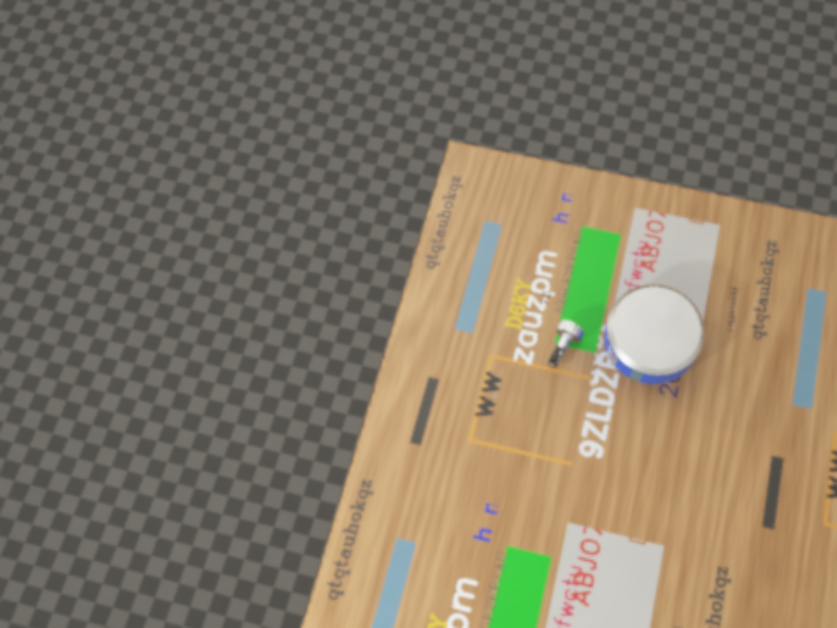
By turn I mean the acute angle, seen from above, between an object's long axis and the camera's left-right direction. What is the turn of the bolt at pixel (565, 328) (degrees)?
60 deg

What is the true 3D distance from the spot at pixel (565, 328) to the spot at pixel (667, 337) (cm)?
8.9 centimetres

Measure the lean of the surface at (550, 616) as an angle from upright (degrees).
90 deg

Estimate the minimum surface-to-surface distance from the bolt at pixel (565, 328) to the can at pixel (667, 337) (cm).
1.9 centimetres

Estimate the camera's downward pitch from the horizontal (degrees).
67 deg

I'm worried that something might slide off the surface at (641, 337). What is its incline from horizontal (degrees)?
0 deg

